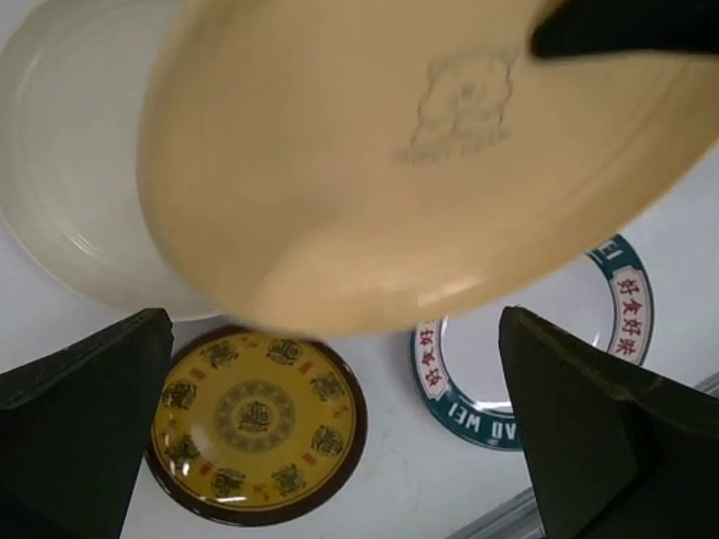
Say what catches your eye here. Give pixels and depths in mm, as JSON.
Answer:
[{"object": "tan-yellow plate", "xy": [450, 121], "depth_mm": 185}]

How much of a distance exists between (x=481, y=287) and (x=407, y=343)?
0.571 ft

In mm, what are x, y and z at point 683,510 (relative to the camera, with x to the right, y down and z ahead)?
(39, 29, 69)

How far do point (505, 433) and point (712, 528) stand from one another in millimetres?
367

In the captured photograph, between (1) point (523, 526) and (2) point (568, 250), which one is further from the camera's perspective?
(1) point (523, 526)

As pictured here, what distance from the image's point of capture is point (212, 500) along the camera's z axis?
0.391m

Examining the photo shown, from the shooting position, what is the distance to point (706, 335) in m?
0.443

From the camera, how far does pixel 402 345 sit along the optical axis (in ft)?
1.326

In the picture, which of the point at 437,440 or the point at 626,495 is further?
the point at 437,440

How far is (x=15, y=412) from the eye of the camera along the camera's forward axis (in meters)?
0.084

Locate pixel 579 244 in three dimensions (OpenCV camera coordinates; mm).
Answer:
(94, -11, 241)

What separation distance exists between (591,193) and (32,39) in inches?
12.03

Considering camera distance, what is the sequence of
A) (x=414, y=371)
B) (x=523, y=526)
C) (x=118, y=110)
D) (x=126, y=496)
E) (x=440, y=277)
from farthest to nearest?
(x=523, y=526)
(x=414, y=371)
(x=118, y=110)
(x=440, y=277)
(x=126, y=496)

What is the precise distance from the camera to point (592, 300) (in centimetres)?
40.6

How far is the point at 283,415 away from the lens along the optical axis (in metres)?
0.392

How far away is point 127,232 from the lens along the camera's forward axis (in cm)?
35.1

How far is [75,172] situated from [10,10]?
0.313 feet

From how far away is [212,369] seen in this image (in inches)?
14.77
